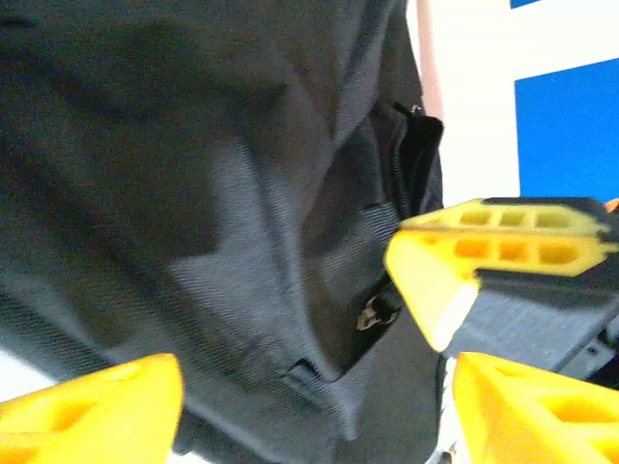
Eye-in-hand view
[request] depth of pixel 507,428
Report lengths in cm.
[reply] The depth is 6.9 centimeters.
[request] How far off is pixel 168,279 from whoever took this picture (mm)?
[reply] About 120 millimeters from the camera.
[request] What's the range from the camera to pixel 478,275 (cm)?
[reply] 11.1 centimeters from the camera.
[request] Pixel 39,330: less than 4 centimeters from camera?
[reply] no
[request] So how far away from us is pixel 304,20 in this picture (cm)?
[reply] Estimated at 15.6 centimeters.
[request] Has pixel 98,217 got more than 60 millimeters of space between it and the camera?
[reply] yes
